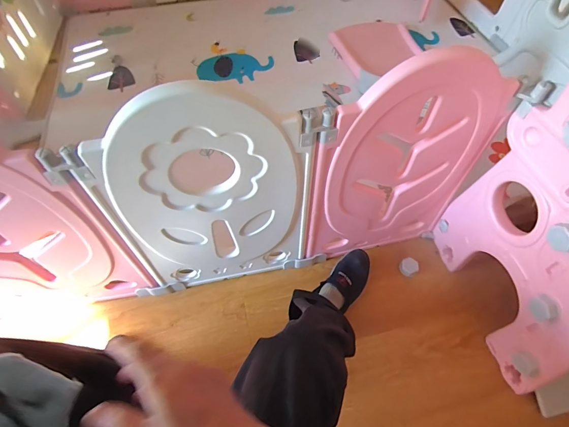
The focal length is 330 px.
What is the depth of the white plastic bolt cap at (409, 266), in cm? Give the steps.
Opposite edges: (398, 267), (419, 267)
Actual size ≈ 5.9 cm
Size in pixels = 419 - 398 = 21 px
Distance = focal length · actual size / size in pixels = 330 · 5.9 / 21 = 92.7 cm
